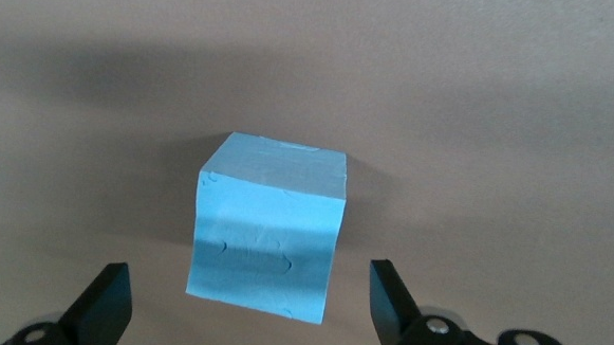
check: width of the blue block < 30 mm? No.
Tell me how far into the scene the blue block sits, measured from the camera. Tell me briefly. Roughly 151 mm from the viewpoint.
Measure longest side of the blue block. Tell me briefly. It measures roughly 78 mm.
